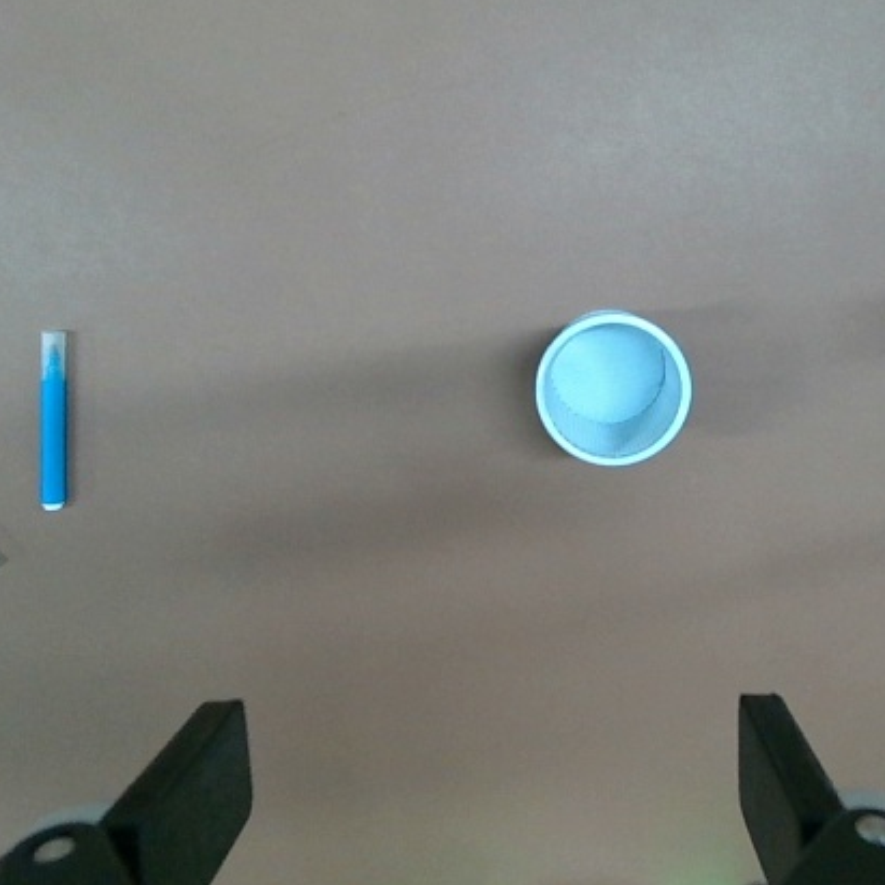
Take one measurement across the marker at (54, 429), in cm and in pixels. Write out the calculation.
Actual size ≈ 13.1 cm
Endpoints: (54, 330), (54, 509)
Size in the image = 509 - 330 = 179 px
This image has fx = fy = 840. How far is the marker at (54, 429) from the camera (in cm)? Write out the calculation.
Depth = focal length · actual size / size in the image = 840 · 13.1 / 179 = 61.5 cm
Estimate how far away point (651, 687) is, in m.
0.632
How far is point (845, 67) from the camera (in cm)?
53.5
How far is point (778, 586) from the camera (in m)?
0.611
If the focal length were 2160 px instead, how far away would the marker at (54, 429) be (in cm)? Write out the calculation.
Depth = focal length · actual size / size in the image = 2160 · 13.1 / 179 = 158.1 cm
